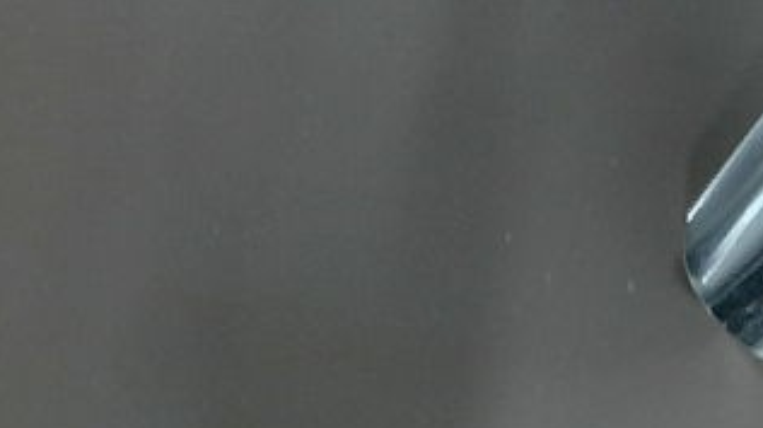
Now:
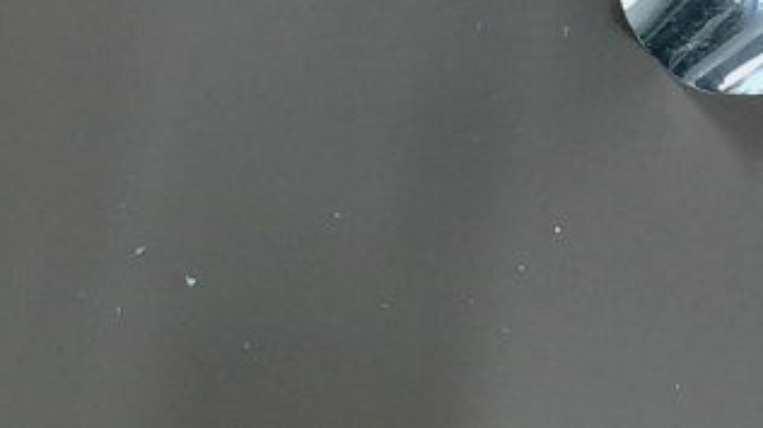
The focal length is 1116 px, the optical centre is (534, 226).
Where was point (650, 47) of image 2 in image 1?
[715, 308]
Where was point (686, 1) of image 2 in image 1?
[756, 268]
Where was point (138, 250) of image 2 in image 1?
out of view
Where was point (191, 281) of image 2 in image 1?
out of view
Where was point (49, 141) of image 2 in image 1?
[126, 364]
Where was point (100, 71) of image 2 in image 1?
[179, 298]
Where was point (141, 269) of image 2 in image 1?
out of view
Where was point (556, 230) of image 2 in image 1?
out of view
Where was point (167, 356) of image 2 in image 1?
out of view
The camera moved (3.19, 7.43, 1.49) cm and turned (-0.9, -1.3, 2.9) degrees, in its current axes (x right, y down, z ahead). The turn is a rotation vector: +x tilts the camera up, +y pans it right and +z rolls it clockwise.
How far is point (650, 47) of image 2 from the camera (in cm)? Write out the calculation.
Same point in image 1: (715, 308)
Lens distortion: small
With the camera's turn undone = (715, 308) rotated by (0.9, 1.3, -2.9) degrees = (744, 281)
Parallax in y = 281 - 47 = 234 px
Pixels from centre = 281 - 226 = 55 px
Depth = (focal length * move down - pixels from centre * move ahead) / parallax = (1116 * 7.43 - 55 * 1.49) / 234 = (8291.88 - 81.95) / 234 = 8209.93 / 234 = 35.1 cm
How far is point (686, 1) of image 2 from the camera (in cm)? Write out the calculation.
Same point in image 1: (756, 268)
Lens distortion: small
With the camera's turn undone = (756, 268) rotated by (0.9, 1.3, -2.9) degrees = (784, 239)
Parallax in y = 239 - 1 = 238 px
Pixels from centre = 239 - 226 = 13 px
Depth = (focal length * move down - pixels from centre * move ahead) / parallax = (1116 * 7.43 - 13 * 1.49) / 238 = (8291.88 - 19.37) / 238 = 8272.51 / 238 = 34.8 cm
